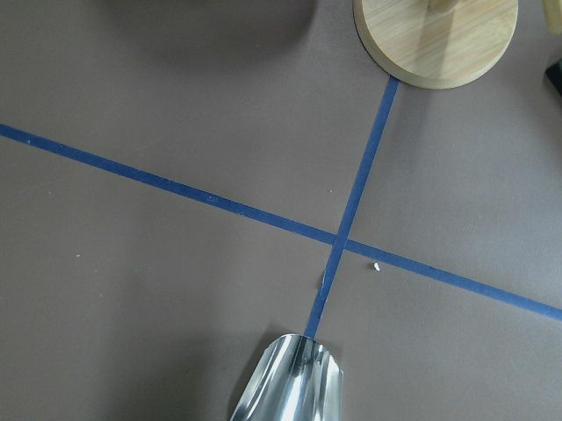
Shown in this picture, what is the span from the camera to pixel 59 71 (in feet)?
1.17

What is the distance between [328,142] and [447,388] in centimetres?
24.7

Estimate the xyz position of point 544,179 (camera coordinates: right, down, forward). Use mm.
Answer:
(244, -28, 376)

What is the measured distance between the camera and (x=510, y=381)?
1.215 ft

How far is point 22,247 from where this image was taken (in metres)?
0.35

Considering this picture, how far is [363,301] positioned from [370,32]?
0.24 m

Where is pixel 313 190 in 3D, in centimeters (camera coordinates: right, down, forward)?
(2.9, -1.7, 36.5)

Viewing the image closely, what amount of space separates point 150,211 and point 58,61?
0.15 m

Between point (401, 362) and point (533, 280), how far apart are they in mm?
144

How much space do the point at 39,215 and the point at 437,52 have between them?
379mm

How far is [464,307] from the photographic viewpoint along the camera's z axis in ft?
1.21

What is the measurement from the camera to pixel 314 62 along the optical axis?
368 millimetres

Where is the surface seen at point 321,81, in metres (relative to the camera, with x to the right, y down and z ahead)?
(0.036, -0.116, 0.368)

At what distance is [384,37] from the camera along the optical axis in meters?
0.36

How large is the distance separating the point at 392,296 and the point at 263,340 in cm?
12.2

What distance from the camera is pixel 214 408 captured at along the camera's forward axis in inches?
14.02

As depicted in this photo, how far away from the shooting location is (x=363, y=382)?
36.3cm

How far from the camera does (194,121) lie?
14.20 inches
